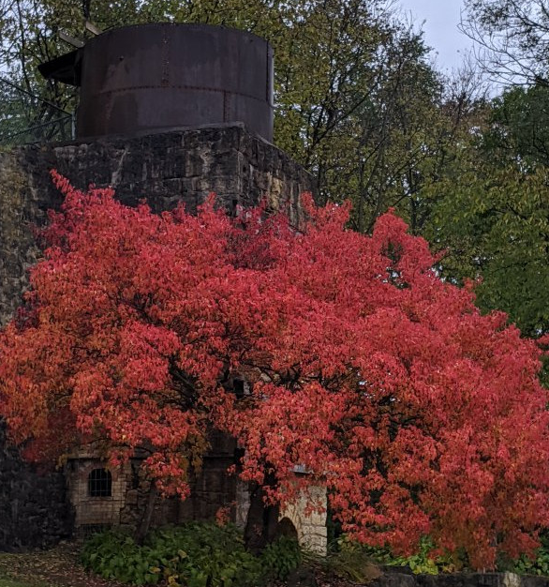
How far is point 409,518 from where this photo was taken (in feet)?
52.5

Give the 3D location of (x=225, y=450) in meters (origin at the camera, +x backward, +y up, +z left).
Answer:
(-20.34, -2.78, 0.87)

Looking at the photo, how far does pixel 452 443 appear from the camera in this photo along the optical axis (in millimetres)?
16059

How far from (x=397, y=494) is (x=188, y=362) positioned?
3596 mm

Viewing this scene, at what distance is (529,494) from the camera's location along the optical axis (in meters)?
17.1

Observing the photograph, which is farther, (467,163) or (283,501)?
(467,163)

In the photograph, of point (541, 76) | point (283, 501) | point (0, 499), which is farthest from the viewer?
point (541, 76)

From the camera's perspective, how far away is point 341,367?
16.6 meters

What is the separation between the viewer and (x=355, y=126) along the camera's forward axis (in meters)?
37.0

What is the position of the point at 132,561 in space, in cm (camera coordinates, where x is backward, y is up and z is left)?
(-1786, -417, 221)

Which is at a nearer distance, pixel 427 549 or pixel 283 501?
pixel 283 501

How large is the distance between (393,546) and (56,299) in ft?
20.4

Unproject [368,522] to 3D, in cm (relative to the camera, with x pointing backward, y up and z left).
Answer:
(-1603, -319, -131)

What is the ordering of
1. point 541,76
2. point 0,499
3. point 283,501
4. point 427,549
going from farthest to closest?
1. point 541,76
2. point 427,549
3. point 0,499
4. point 283,501

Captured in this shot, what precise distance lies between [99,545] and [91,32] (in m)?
11.8

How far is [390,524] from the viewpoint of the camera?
1651 cm

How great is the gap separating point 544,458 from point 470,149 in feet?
71.2

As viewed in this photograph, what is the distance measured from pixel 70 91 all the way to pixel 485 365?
20134 mm

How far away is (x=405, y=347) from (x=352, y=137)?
802 inches

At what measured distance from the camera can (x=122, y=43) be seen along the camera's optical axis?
23355 mm

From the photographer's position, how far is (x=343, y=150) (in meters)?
35.3

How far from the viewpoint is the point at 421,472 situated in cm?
1602

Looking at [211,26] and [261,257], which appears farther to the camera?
[211,26]
